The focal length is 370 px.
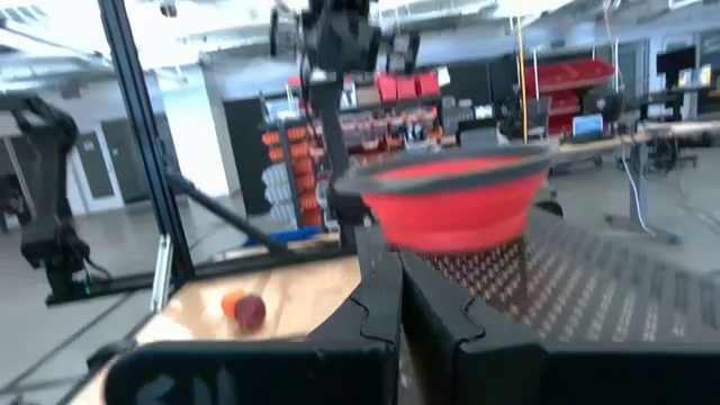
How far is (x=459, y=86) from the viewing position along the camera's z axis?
16.724ft

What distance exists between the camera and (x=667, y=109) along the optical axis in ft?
13.535

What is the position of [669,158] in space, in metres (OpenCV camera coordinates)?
(2.328, -0.356, 2.707)

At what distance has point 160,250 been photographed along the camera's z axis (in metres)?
0.718

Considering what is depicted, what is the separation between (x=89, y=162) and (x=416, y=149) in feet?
15.355

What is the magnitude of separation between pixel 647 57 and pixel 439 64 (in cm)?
284.6

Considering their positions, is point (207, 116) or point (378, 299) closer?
point (378, 299)

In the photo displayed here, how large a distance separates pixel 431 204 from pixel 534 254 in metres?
0.102

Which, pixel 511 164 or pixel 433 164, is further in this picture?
pixel 433 164

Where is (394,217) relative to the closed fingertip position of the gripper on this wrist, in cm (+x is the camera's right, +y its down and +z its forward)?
(1.8, -0.8, 20.6)

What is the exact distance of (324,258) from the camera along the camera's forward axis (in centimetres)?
76.7

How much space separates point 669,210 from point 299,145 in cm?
323.1

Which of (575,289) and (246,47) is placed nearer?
(575,289)

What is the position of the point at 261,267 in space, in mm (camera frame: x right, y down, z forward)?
(-211, 131, 762)

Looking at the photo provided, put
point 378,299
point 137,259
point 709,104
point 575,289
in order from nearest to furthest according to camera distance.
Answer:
point 378,299 → point 575,289 → point 137,259 → point 709,104

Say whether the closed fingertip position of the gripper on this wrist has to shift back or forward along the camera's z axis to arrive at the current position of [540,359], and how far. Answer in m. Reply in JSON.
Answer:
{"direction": "back", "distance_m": 0.074}

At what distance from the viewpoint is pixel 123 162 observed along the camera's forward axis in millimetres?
4821

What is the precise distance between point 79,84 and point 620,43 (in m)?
7.241

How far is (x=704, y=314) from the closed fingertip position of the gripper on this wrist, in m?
0.197

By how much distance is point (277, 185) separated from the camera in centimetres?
305.1

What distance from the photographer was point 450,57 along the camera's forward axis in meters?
5.084

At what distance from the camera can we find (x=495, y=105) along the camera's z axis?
16.705 feet

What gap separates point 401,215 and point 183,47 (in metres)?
5.470

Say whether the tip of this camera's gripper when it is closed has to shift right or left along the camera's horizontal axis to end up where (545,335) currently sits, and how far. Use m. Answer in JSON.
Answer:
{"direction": "right", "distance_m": 0.091}

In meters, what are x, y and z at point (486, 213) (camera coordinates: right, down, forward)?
(0.100, 0.006, 0.289)

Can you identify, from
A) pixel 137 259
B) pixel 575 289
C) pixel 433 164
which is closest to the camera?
pixel 575 289

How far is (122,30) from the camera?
25.32 inches
